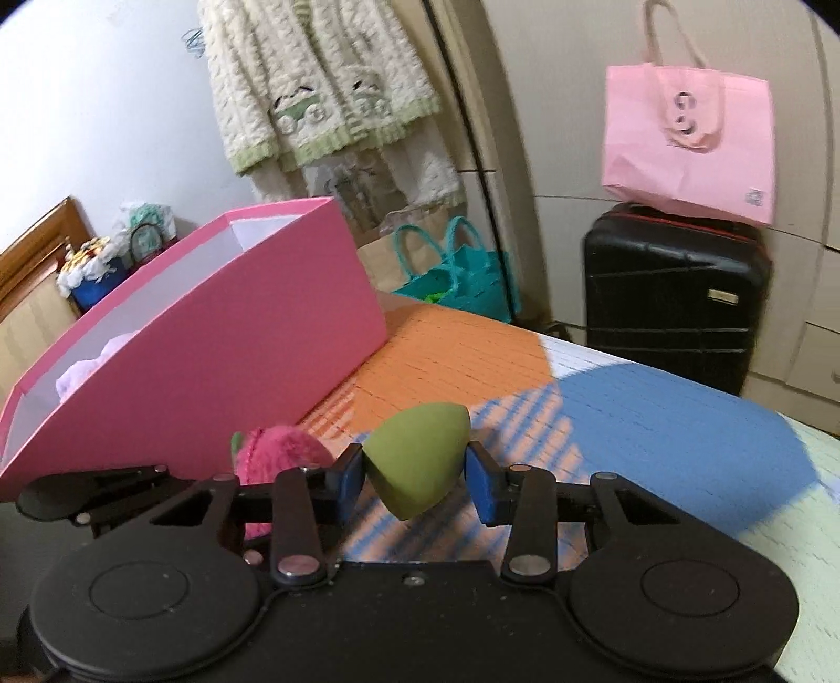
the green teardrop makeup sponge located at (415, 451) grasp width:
42 mm
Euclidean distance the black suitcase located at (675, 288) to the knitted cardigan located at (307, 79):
896 mm
